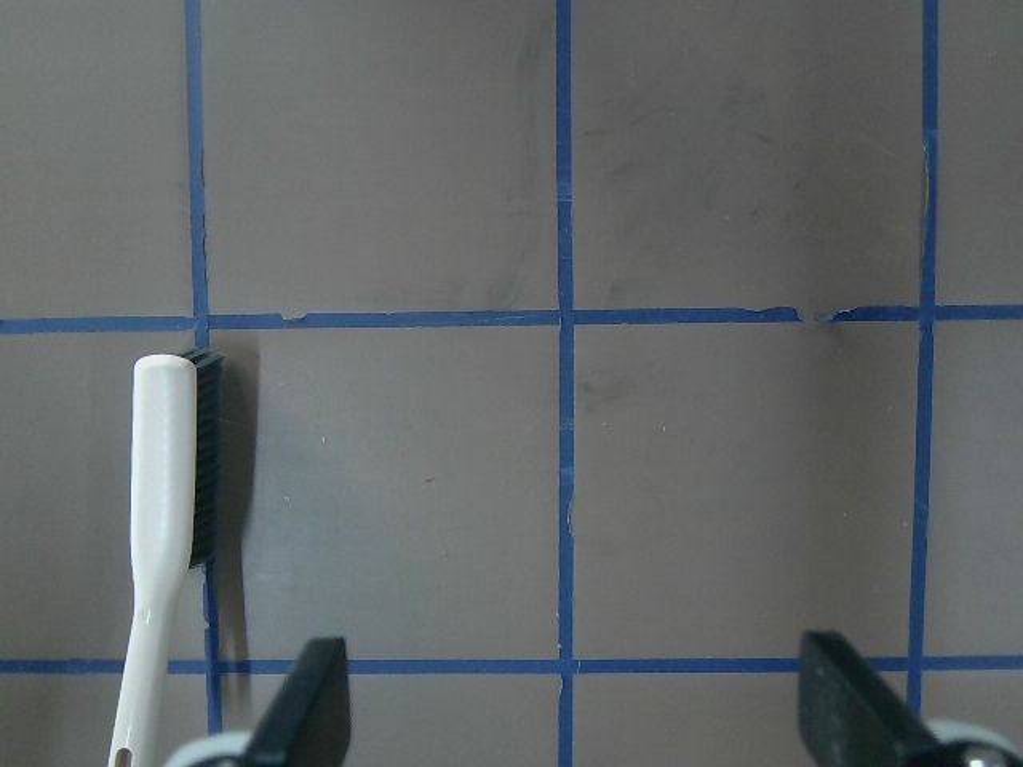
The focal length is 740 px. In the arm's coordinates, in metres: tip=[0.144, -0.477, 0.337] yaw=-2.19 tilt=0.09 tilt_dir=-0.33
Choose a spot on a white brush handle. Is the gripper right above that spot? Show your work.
White brush handle: at (165, 379)
Going straight down, the gripper lands at: (547, 465)
Error right in the picture: about -0.228 m
Error up in the picture: about 0.062 m
Picture right, in the arm's axes = (cos(yaw), sin(yaw)) = (cos(-2.19), sin(-2.19)) = (-0.580, -0.814)
Picture up, in the arm's axes = (-sin(yaw), cos(yaw)) = (0.814, -0.580)
Move = error right * picture right + error up * picture up = -0.228 * (-0.580, -0.814) + 0.062 * (0.814, -0.580) = (0.183, 0.150) m
Target = tip + move = (0.144, -0.477) + (0.183, 0.150) = (0.327, -0.327) m
Length of the move = sqrt(0.183^2 + 0.150^2) = 0.237 m
Lined up (within 0.02 m)? 0.237 >= 0.02, so no
